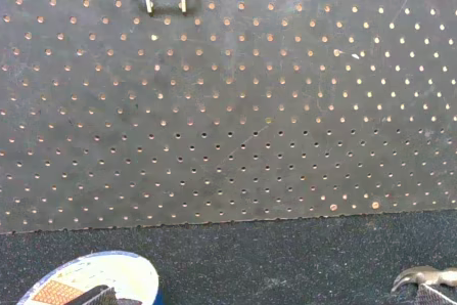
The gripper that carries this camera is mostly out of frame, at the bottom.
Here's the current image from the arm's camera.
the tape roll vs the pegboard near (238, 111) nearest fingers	the tape roll
